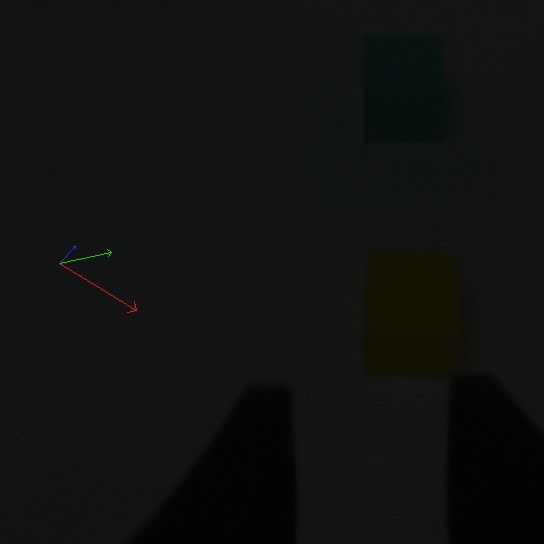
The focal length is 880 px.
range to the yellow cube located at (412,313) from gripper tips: 22.5 centimeters
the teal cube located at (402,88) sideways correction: 3.2 centimeters to the right
